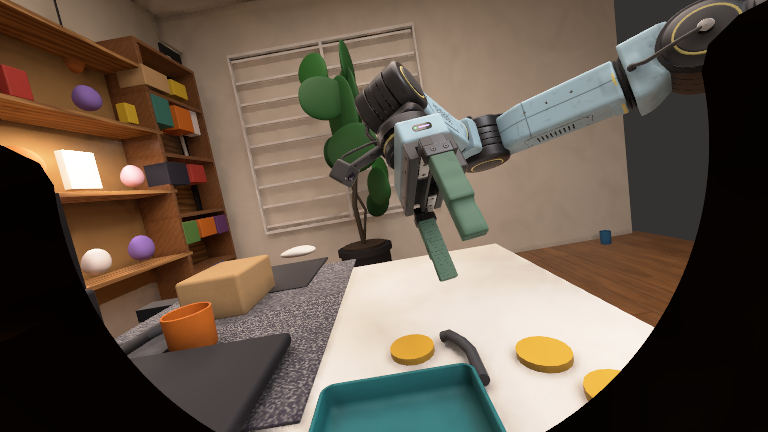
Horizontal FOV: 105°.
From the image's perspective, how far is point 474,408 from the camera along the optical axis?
26.4 cm

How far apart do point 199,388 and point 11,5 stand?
88.62 inches

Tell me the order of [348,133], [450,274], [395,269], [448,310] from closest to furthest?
[450,274] < [448,310] < [395,269] < [348,133]

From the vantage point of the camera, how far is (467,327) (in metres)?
0.41

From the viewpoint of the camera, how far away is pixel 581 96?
1.539ft

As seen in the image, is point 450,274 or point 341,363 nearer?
point 450,274

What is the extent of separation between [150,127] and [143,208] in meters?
0.61

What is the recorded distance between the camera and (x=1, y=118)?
1.51 metres

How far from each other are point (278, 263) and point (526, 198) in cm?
278.4

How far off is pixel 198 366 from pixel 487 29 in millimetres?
3579

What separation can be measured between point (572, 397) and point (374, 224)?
2952mm

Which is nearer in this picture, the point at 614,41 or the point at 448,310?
the point at 448,310

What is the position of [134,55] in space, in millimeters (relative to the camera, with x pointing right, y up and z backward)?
(-1814, 1167, -2148)

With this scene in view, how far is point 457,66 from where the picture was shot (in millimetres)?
3028

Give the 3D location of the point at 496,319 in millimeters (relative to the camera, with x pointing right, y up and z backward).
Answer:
(159, -146, -417)

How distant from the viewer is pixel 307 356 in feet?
1.31

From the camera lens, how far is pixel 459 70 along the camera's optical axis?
303.3cm

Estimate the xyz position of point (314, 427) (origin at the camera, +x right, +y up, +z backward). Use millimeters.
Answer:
(-57, -174, -243)

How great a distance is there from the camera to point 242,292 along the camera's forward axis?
1.946 feet

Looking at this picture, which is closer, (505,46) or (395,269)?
(395,269)

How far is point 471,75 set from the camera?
9.970 ft

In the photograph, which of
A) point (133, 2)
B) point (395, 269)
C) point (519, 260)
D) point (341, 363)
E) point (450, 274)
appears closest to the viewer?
point (450, 274)

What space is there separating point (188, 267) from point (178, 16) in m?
2.54
